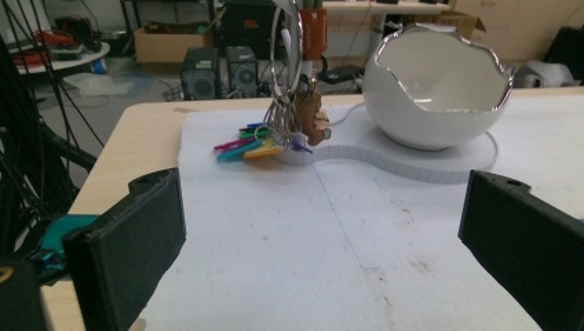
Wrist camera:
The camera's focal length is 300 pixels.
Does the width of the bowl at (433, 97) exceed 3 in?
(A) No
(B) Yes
(B) Yes
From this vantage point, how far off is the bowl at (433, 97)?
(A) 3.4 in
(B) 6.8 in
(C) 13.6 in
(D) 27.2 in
(C) 13.6 in
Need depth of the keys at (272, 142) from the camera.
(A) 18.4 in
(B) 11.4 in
(B) 11.4 in
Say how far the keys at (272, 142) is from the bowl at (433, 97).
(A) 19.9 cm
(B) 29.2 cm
(A) 19.9 cm
